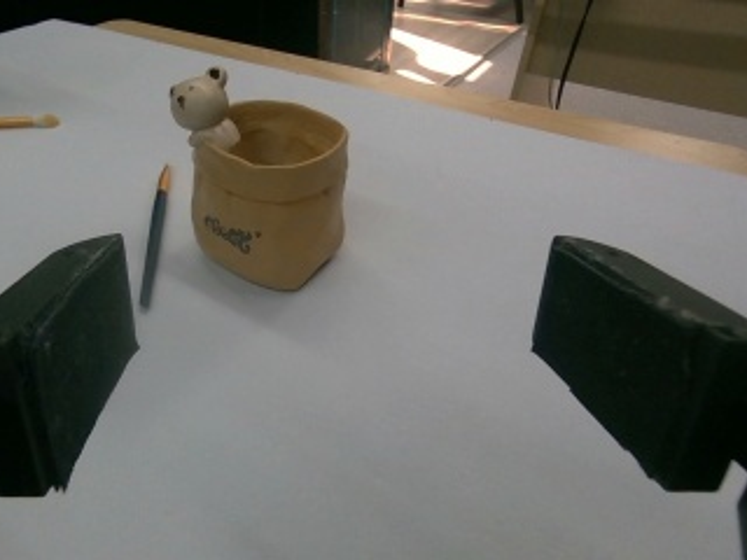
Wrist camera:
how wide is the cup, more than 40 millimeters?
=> Yes
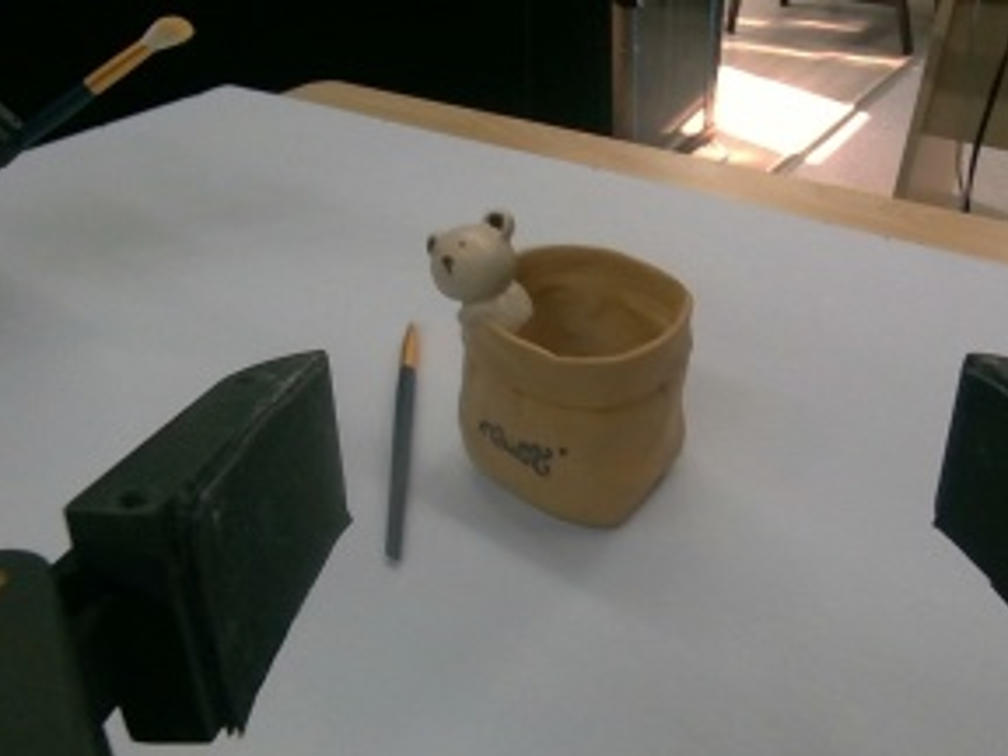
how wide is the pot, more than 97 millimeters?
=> No
